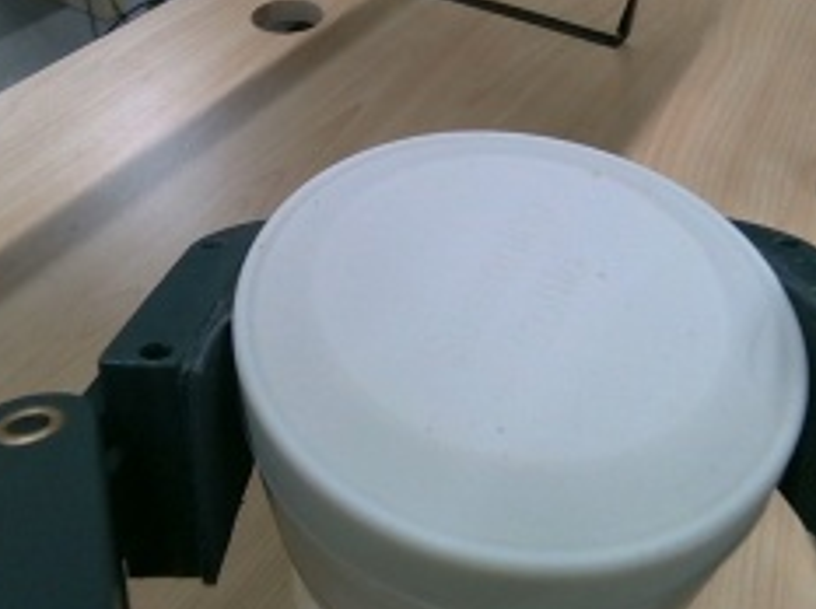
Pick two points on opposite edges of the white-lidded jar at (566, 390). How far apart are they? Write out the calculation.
Actual size: about 5.3 cm
Endpoints: (243, 390), (803, 390)
Apparent size = 803 - 243 = 560 px
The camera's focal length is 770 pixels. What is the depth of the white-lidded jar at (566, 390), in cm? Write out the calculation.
Depth = focal length * actual size / apparent size = 770 * 5.3 / 560 = 7.3 cm
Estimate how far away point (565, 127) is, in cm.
46.8
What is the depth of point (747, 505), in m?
0.063
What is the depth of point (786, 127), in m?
0.470
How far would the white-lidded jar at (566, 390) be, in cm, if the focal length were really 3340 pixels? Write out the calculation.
Depth = focal length * actual size / apparent size = 3340 * 5.3 / 560 = 31.6 cm
